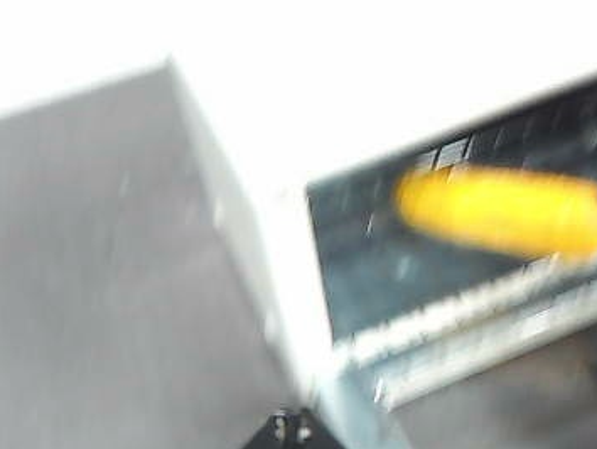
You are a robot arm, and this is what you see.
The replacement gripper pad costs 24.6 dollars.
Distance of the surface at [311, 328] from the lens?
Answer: 45.1 cm.
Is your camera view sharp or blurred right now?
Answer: Blurred.
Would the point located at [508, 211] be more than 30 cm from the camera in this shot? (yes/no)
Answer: Yes.
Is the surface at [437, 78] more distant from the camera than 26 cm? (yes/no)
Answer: Yes.
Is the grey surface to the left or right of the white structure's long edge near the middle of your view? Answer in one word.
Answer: Left
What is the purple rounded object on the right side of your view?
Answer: It's yellow-orange, not purple.
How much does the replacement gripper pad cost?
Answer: 24.6 dollars
